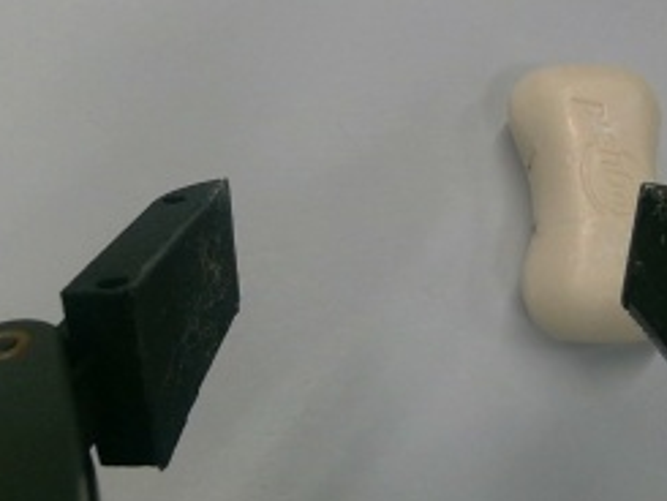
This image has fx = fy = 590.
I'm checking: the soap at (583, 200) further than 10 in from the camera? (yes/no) No
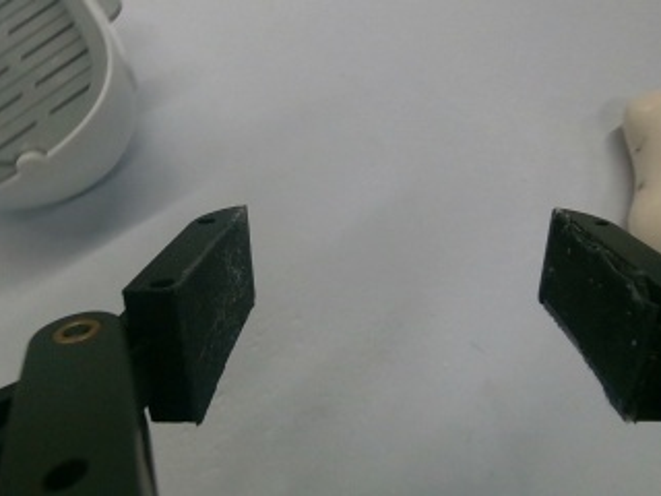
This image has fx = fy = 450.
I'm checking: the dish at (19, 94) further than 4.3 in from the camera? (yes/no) Yes
